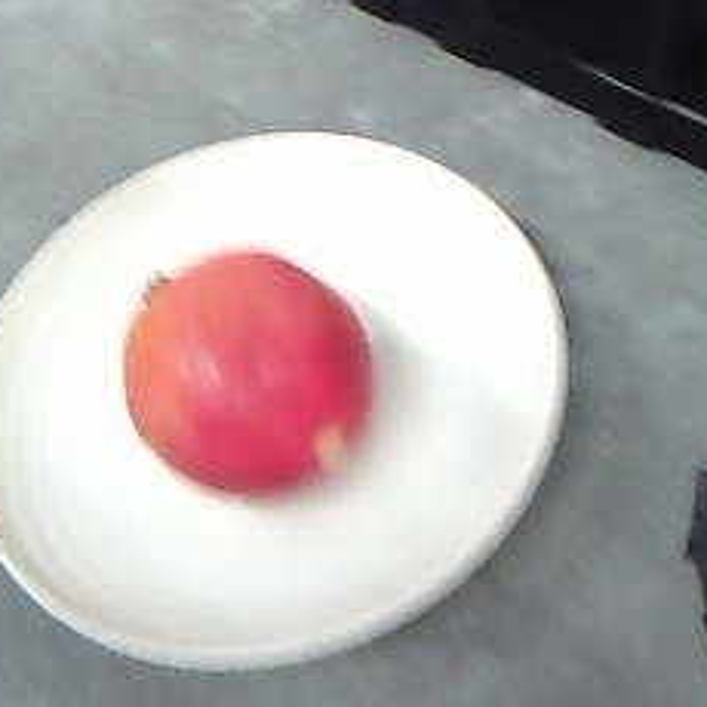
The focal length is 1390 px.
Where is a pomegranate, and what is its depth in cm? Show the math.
Pixel: (244, 351)
Edge pixels: (124, 373), (370, 373)
Apparent size = 370 − 124 = 246 px
Physical size ≈ 7.6 cm
Depth = focal length × physical size ÷ apparent size = 1390 × 7.6 ÷ 246 = 42.9 cm
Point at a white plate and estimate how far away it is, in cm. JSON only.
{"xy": [173, 573], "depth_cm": 43.7}
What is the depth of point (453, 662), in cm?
40.4
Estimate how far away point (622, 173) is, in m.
0.495
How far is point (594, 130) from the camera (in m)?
0.510
